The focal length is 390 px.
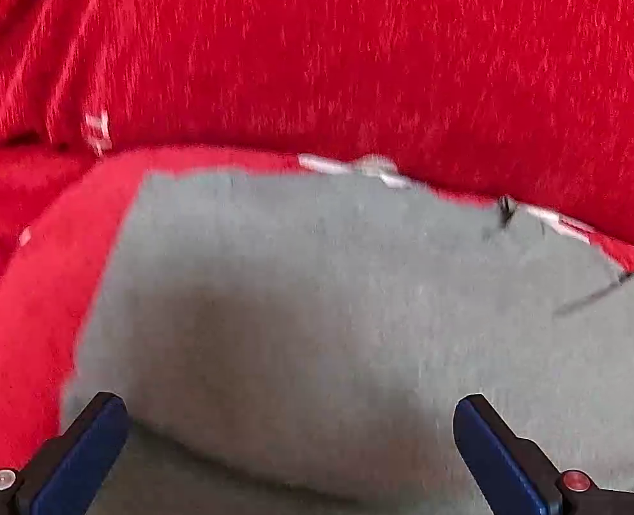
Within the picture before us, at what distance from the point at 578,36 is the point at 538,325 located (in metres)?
0.219

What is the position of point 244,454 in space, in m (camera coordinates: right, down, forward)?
(-0.025, 0.070, 0.127)

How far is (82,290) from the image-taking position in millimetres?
192

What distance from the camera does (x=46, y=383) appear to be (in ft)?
0.487

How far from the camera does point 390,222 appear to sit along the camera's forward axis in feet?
0.860

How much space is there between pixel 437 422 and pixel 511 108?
228 mm

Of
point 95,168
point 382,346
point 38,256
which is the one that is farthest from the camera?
point 95,168

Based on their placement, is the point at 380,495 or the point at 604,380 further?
the point at 604,380

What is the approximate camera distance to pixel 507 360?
19.3 centimetres

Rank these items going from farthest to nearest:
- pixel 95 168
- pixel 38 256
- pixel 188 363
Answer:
pixel 95 168 > pixel 38 256 > pixel 188 363

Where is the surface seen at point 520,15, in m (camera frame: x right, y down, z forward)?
(0.145, -0.171, 0.212)

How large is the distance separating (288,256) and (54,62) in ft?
0.859

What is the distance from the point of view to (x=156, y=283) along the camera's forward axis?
175 mm

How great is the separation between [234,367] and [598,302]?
0.865 feet

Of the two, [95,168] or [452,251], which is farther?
[95,168]

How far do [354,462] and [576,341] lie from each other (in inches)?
6.94

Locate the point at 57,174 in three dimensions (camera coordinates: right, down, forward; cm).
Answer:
(-23.6, -8.0, 30.0)

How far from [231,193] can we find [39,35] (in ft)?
0.736

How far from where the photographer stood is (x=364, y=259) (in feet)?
0.756

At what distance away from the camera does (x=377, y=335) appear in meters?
0.188

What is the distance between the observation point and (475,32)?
0.731ft

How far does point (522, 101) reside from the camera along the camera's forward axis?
249 mm

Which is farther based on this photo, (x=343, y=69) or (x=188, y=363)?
(x=343, y=69)
